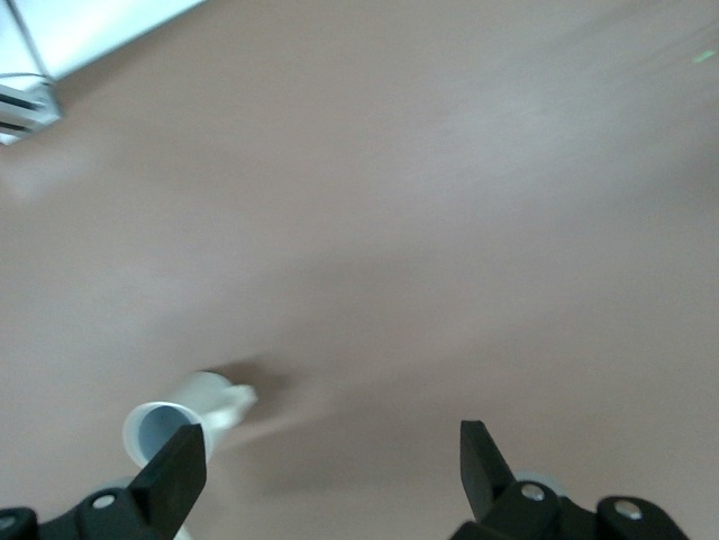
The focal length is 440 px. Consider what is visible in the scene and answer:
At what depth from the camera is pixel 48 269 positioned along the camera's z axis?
20.67 inches

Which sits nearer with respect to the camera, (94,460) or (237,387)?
(237,387)

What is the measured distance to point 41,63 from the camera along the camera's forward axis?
481 millimetres

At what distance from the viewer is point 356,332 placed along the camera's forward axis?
19.84 inches

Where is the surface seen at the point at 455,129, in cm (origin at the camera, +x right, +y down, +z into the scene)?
(9.9, -15.1, 46.1)

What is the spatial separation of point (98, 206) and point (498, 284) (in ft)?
1.55

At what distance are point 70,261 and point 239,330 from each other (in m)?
0.22

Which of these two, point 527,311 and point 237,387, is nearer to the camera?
point 527,311

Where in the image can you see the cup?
(169, 425)

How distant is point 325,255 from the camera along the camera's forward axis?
49.4cm

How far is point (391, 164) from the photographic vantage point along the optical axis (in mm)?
473

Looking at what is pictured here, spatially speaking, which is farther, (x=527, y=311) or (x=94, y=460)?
(x=94, y=460)

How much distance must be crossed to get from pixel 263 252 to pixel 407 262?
16.5 cm

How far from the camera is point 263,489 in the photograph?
1.781 feet

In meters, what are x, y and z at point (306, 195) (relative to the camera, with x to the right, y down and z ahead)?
(-0.063, -0.086, 0.487)

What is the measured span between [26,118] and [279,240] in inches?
12.16

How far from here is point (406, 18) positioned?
45.0 cm

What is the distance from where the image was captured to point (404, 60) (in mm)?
456
